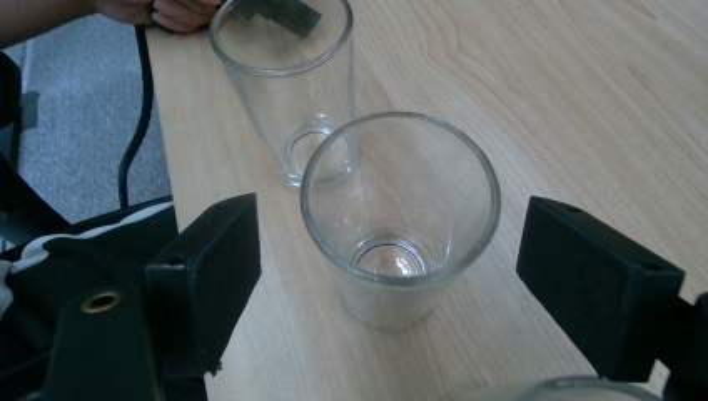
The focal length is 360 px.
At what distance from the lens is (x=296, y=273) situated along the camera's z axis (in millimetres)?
218

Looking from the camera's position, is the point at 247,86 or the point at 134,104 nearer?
the point at 247,86

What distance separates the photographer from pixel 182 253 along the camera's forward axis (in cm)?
6.8

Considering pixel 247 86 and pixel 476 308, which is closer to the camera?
pixel 247 86

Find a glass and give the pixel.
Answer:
(401, 218)

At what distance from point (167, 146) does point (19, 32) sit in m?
0.196

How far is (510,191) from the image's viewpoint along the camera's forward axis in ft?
0.765

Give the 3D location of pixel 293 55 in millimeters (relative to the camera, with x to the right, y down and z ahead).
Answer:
(-33, -78, 196)

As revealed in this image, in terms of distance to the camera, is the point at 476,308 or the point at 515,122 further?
the point at 515,122

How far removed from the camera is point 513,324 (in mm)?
196

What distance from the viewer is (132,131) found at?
41.60 inches

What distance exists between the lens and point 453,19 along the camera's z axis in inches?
12.28

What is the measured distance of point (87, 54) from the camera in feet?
4.006

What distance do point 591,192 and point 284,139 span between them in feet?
0.635

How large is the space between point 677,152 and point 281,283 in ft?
0.888

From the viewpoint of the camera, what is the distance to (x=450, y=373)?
0.615 feet

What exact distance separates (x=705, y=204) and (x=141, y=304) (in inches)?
11.76

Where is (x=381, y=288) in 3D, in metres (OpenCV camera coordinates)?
(0.008, 0.026, 0.105)
